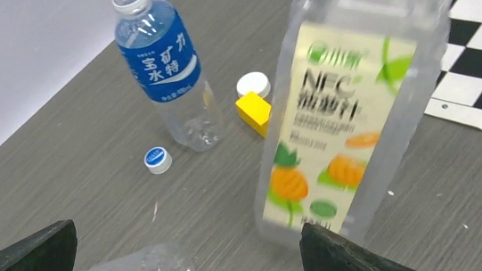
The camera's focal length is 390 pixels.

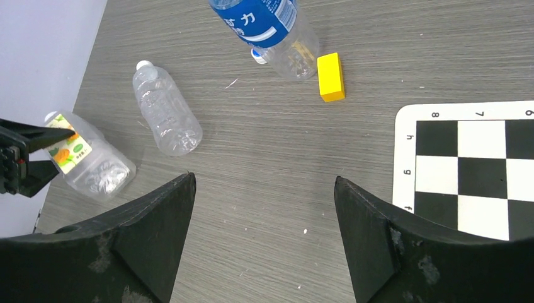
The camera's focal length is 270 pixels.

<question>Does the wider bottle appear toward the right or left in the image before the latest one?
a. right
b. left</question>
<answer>a</answer>
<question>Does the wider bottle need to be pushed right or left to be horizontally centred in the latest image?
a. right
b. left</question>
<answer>a</answer>
